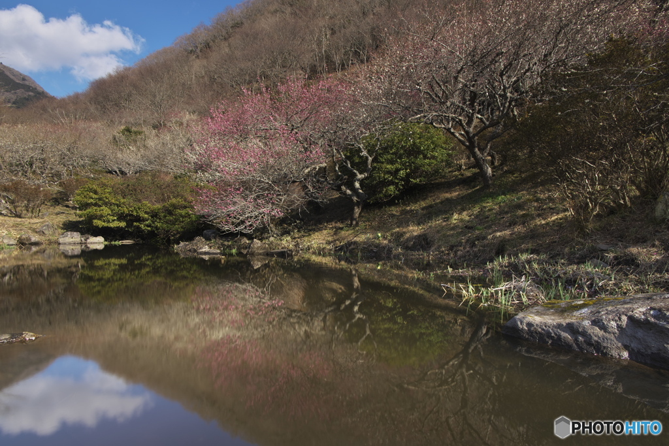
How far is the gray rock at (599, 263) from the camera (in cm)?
666.4
